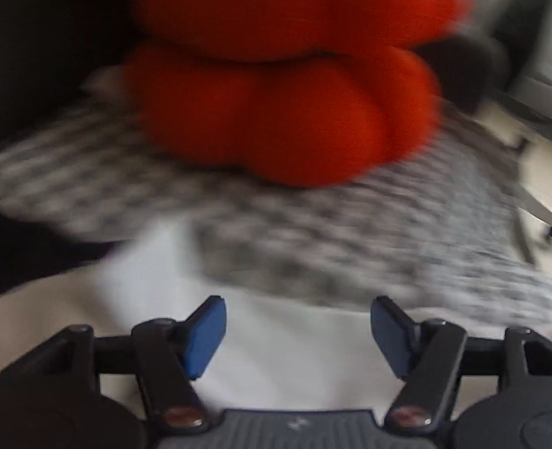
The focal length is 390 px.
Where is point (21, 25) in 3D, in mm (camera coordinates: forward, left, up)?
(319, 286, 215)

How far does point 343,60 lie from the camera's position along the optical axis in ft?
1.183

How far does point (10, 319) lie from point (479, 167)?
1.875ft

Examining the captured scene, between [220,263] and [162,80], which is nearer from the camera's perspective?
[220,263]

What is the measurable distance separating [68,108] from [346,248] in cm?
34.6

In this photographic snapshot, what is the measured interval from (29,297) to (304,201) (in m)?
0.240

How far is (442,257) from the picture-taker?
32.2 centimetres

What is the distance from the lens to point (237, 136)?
33.5 centimetres

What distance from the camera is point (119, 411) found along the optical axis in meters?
0.061

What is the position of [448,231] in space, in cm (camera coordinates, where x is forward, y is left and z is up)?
(36.1, -17.1, -0.8)

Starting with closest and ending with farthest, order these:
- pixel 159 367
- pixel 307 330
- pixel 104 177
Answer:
pixel 159 367 → pixel 307 330 → pixel 104 177

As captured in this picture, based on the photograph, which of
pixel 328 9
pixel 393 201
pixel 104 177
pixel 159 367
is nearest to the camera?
pixel 159 367

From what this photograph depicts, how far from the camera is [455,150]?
48.7cm

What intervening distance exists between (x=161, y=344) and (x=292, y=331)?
0.540 ft

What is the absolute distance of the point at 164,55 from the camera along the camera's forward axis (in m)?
0.351

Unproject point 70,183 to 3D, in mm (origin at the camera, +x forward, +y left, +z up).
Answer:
(306, 181, 34)

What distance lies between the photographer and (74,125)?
0.369 metres

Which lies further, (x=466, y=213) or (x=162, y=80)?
(x=466, y=213)

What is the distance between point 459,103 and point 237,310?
19.11 inches

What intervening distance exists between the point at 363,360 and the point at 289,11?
0.860 feet

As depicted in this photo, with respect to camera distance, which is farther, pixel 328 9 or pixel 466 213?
pixel 466 213

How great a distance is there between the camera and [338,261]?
28.7 centimetres

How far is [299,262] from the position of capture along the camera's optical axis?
0.280m
